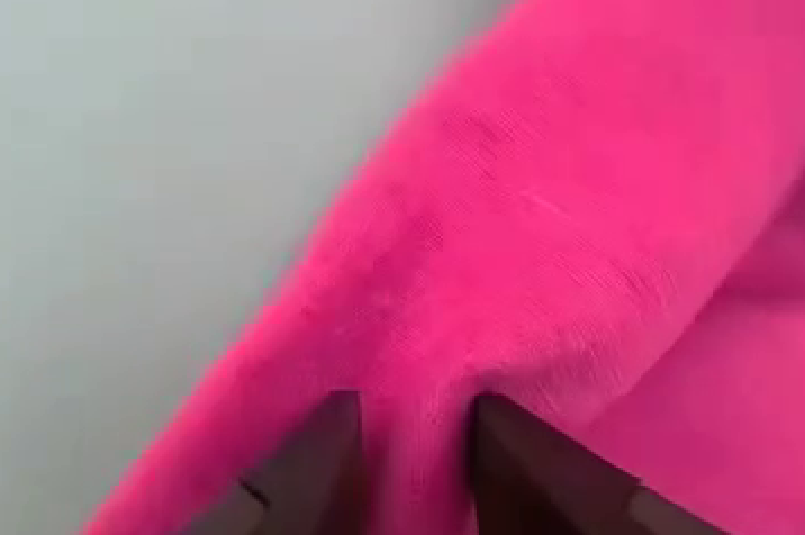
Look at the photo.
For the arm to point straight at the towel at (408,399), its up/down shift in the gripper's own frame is 5 mm up.
